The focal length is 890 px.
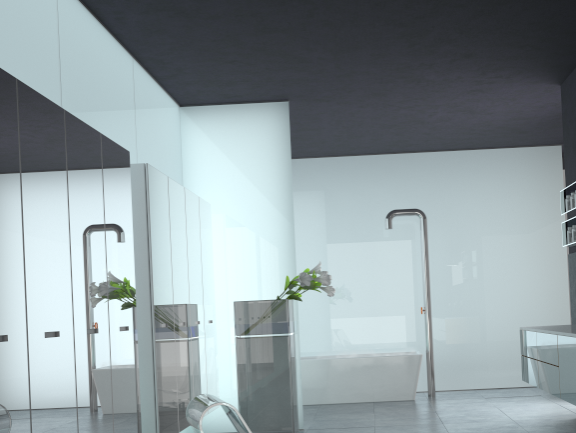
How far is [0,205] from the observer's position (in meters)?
4.26

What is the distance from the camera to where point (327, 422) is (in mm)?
10506

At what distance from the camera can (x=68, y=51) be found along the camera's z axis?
6672mm

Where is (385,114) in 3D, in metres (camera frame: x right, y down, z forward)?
(1.24, -1.28, 11.29)

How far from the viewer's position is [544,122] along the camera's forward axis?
39.7 ft

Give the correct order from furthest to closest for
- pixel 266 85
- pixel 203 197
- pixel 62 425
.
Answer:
pixel 203 197
pixel 266 85
pixel 62 425

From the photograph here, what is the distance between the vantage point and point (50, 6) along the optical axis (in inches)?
251

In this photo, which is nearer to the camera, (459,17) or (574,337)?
(574,337)

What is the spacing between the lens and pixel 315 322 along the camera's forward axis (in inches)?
547

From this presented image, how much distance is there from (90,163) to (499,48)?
456 cm

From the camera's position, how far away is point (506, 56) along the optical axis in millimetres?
8849

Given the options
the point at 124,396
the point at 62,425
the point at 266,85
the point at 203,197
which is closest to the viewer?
the point at 62,425

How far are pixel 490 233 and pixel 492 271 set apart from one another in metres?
0.60

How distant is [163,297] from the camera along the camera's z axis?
7.33m

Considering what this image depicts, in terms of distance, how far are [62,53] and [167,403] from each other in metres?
2.82

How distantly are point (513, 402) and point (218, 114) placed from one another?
5407 mm

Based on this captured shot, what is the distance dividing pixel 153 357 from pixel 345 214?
7.40 m

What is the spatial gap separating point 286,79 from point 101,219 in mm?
4116

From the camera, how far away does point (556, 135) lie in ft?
42.9

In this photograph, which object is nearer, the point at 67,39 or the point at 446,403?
the point at 67,39

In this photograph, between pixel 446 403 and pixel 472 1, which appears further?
pixel 446 403

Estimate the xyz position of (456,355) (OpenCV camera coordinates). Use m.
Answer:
(2.64, 2.17, 13.62)

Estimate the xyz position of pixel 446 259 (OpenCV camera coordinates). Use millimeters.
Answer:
(2497, 671, 13799)
